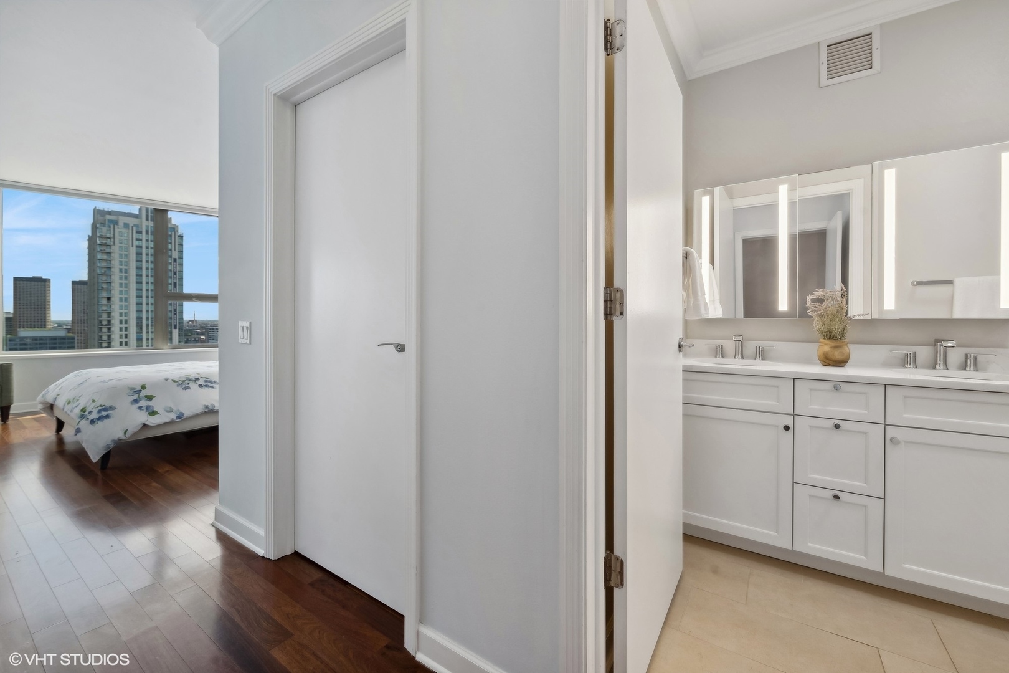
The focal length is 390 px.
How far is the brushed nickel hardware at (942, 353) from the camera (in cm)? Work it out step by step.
Edges: (945, 339), (945, 369)
True size ≈ 14.1 cm
Size in pixels = 369 - 339 = 30 px
Distance from the camera = focal length × true size / size in pixels = 390 × 14.1 / 30 = 183.3 cm
